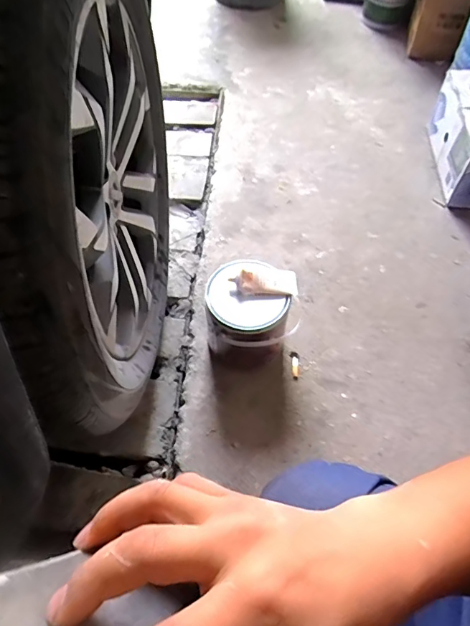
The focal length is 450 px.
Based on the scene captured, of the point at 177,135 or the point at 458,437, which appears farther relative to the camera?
the point at 177,135

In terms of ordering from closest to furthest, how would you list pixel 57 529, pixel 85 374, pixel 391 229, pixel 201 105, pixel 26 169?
pixel 26 169
pixel 85 374
pixel 57 529
pixel 391 229
pixel 201 105

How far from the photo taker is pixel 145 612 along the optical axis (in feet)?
0.63

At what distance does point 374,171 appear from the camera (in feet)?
3.99

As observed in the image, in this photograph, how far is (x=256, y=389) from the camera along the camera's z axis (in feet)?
2.83

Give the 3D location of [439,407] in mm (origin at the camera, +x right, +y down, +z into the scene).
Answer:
(394, 184, 868)

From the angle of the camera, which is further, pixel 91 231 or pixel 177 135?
pixel 177 135

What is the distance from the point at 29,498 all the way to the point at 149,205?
686 mm

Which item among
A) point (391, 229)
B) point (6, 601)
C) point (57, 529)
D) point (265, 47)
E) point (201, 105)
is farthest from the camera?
point (265, 47)

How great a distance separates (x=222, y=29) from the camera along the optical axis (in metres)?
1.67

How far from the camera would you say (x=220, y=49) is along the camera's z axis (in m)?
1.61

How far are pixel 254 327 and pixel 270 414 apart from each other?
0.18 m

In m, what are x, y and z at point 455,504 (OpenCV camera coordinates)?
(0.123, 0.107, 0.247)

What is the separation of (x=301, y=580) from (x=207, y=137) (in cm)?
130.8

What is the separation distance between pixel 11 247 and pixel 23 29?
167 mm

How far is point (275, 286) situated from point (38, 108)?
502 mm

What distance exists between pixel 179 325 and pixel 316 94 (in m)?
0.88

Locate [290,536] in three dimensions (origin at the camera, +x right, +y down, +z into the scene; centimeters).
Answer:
(2.4, 9.7, 18.9)

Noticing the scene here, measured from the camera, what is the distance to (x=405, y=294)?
1.01 meters

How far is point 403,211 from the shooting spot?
1149 millimetres

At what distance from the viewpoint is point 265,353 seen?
89.1 centimetres

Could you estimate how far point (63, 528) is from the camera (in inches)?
31.36

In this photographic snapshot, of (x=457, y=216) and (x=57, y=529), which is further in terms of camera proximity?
(x=457, y=216)
